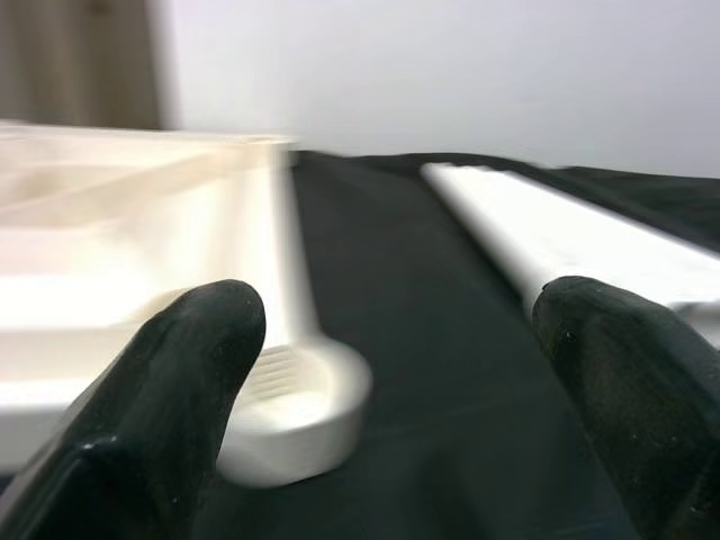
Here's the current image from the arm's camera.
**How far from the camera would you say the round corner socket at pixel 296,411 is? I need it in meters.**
0.17

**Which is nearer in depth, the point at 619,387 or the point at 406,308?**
point at 619,387

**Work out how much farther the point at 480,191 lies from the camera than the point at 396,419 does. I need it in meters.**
0.33

